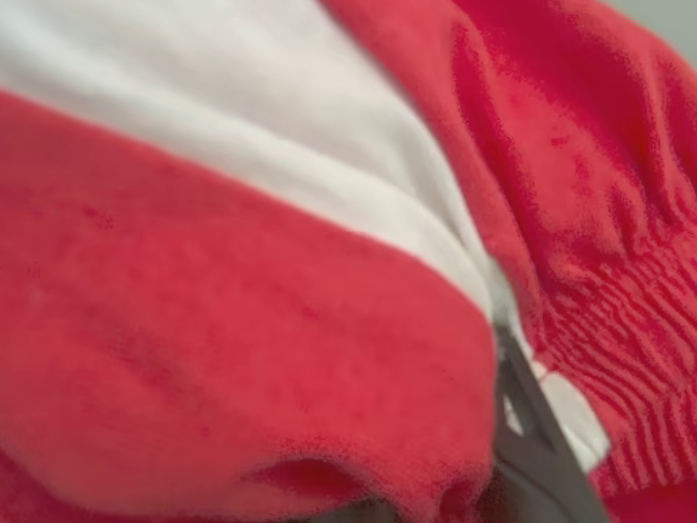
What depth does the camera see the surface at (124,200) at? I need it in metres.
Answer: Depth: 0.076 metres.
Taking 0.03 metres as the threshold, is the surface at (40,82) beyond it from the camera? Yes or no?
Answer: yes
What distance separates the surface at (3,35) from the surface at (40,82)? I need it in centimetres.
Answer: About 0.6 centimetres, straight-line.
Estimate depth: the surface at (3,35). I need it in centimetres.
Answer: Approximately 7.8 centimetres.
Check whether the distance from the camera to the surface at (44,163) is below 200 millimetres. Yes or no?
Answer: yes
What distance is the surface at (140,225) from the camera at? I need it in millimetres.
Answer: Estimated at 76 millimetres.
